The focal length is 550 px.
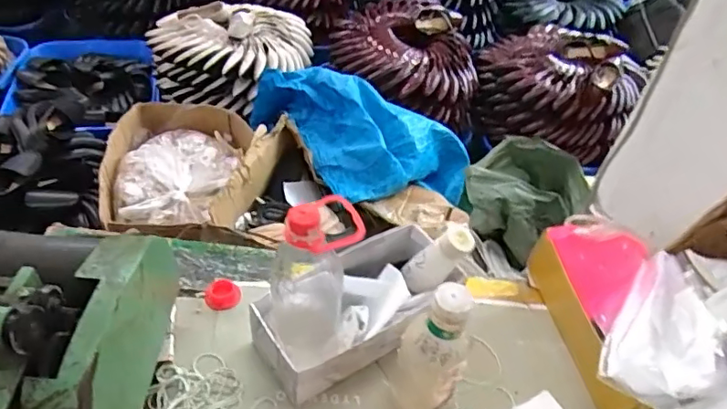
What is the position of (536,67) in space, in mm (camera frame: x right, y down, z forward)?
(521, -416, 1788)

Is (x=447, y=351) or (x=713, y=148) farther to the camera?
(x=713, y=148)

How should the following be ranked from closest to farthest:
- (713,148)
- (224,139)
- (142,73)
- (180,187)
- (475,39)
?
(713,148) → (180,187) → (224,139) → (142,73) → (475,39)

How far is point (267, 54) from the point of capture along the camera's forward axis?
176.7 cm

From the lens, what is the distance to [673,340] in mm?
674

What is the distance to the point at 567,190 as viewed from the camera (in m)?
1.171

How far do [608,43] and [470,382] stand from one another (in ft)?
4.868

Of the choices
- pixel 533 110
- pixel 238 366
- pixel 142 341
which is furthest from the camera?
pixel 533 110

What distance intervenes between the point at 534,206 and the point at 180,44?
125.0cm

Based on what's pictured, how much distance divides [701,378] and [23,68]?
226.5 cm

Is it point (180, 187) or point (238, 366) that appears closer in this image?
point (238, 366)

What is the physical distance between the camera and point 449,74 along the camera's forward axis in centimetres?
175.7

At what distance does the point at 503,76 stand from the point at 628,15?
83.6 cm

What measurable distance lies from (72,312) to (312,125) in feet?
3.859

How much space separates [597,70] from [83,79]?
1.773 m

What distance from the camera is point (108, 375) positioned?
46.8 centimetres

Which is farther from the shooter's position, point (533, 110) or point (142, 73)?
point (142, 73)

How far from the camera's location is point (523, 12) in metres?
2.302

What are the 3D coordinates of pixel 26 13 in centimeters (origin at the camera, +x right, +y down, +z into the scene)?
(-142.5, -80.6, 227.4)

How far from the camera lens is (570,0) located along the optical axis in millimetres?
2326

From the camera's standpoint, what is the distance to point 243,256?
85.4cm

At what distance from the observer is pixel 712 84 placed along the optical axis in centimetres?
84.8

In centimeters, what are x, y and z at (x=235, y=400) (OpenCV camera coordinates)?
(-16.7, 25.3, 68.9)
